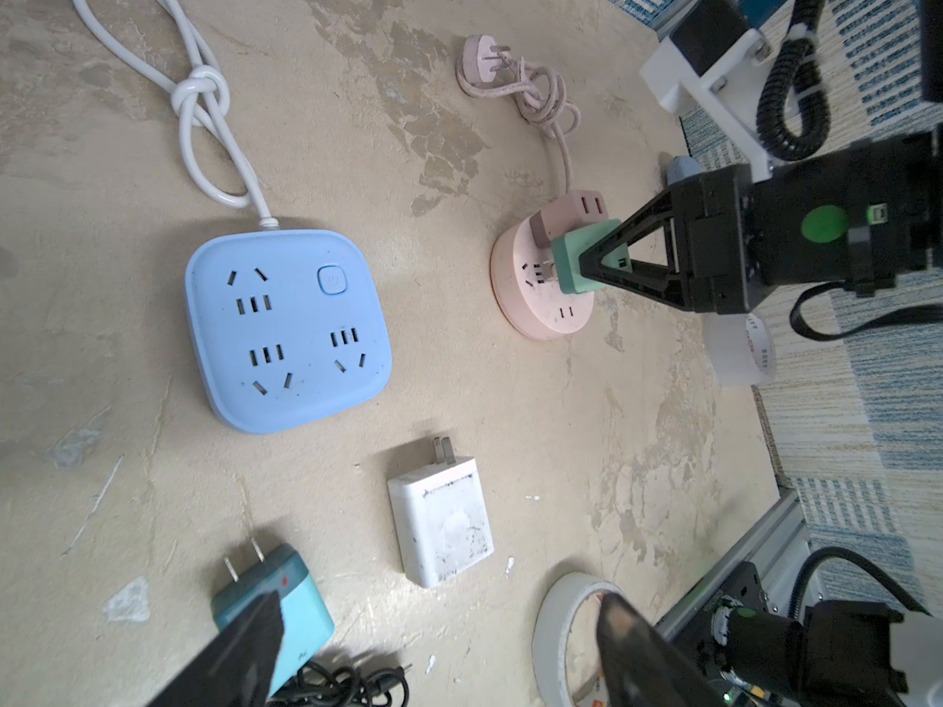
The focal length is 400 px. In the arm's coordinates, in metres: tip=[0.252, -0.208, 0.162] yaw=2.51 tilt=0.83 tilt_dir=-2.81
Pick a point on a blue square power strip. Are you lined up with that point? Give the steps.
Blue square power strip: at (284, 305)
Going straight down, the gripper lands at: (290, 486)
Offset right in the picture ≈ -0.015 m
Offset up in the picture ≈ 0.090 m
Picture right, in the arm's axes = (cos(yaw), sin(yaw)) = (cos(2.51), sin(2.51)) = (-0.807, 0.590)
Picture up, in the arm's axes = (-sin(yaw), cos(yaw)) = (-0.590, -0.807)
Move = offset right × picture right + offset up × picture up = -0.015 × (-0.807, 0.590) + 0.090 × (-0.590, -0.807) = (-0.041, -0.081) m
New position = tip + move = (0.252, -0.208) + (-0.041, -0.081) = (0.211, -0.289) m
Length of the move = √((-0.041)² + (-0.081)²) = 0.091 m
Lined up (within 0.02 m)? 0.091 ≥ 0.02, so no
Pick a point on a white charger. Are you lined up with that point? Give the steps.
White charger: at (437, 494)
Going straight down, the gripper lands at: (290, 486)
Offset right in the picture ≈ 0.077 m
Offset up in the picture ≈ -0.007 m
Picture right, in the arm's axes = (cos(yaw), sin(yaw)) = (cos(2.51), sin(2.51)) = (-0.807, 0.590)
Picture up, in the arm's axes = (-sin(yaw), cos(yaw)) = (-0.590, -0.807)
Move = offset right × picture right + offset up × picture up = 0.077 × (-0.807, 0.590) + (-0.007) × (-0.590, -0.807) = (-0.058, 0.051) m
New position = tip + move = (0.252, -0.208) + (-0.058, 0.051) = (0.194, -0.157) m
Length of the move = √((-0.058)² + 0.051²) = 0.077 m
Lined up (within 0.02 m)? 0.077 ≥ 0.02, so no
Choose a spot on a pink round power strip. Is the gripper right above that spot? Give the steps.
Pink round power strip: at (543, 313)
Going straight down, the gripper lands at: (290, 486)
Offset right in the picture ≈ 0.183 m
Offset up in the picture ≈ 0.113 m
Picture right, in the arm's axes = (cos(yaw), sin(yaw)) = (cos(2.51), sin(2.51)) = (-0.807, 0.590)
Picture up, in the arm's axes = (-sin(yaw), cos(yaw)) = (-0.590, -0.807)
Move = offset right × picture right + offset up × picture up = 0.183 × (-0.807, 0.590) + 0.113 × (-0.590, -0.807) = (-0.214, 0.017) m
New position = tip + move = (0.252, -0.208) + (-0.214, 0.017) = (0.038, -0.191) m
Length of the move = √((-0.214)² + 0.017²) = 0.215 m
Lined up (within 0.02 m)? 0.215 ≥ 0.02, so no
